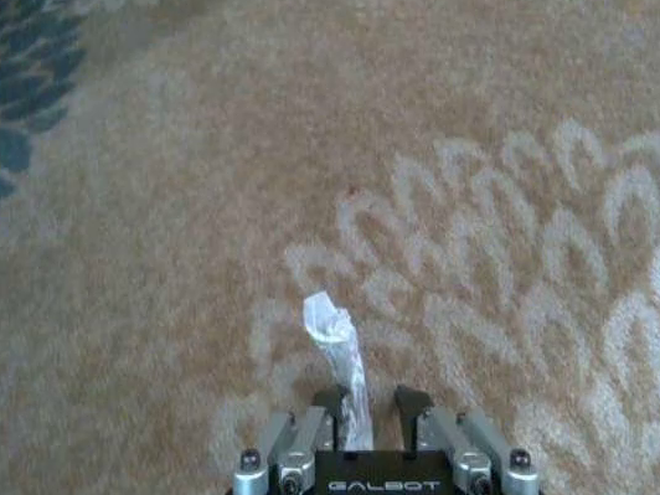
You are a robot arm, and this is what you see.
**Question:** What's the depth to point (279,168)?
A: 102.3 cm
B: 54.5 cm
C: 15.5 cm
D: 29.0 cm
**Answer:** D

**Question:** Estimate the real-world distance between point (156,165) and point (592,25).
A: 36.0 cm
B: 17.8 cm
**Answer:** A

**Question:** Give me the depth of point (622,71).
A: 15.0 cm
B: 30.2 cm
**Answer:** B

